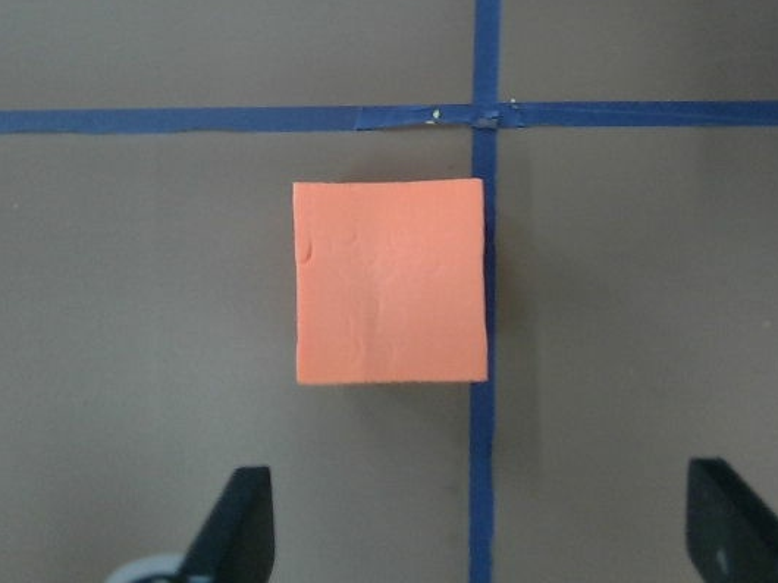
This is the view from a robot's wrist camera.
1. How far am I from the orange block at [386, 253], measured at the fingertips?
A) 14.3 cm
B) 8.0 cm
B
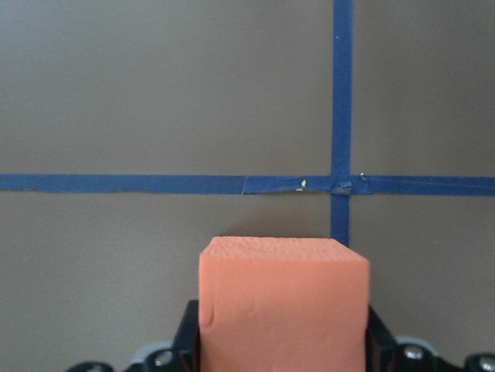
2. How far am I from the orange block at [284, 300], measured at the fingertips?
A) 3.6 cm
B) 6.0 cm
A
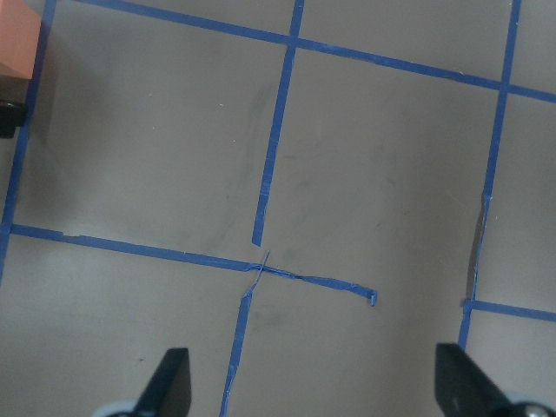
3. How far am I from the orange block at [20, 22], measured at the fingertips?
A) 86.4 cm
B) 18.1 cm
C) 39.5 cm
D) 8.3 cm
C
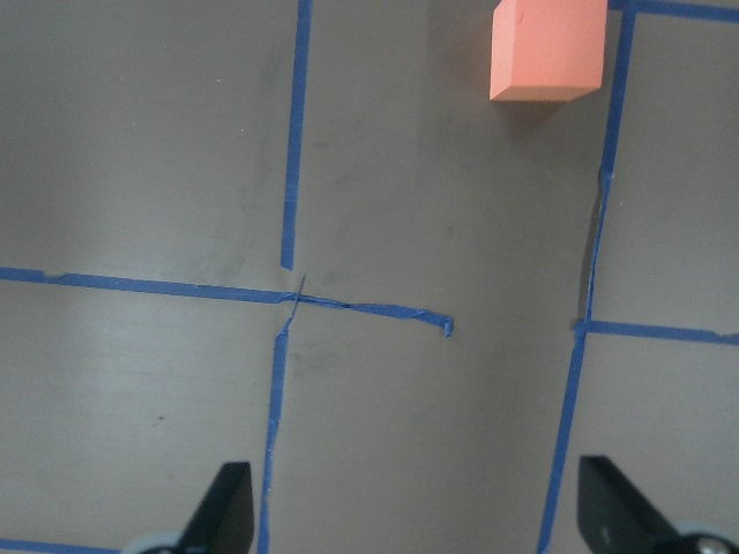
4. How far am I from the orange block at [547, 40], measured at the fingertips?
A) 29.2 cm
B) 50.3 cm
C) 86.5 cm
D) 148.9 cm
A
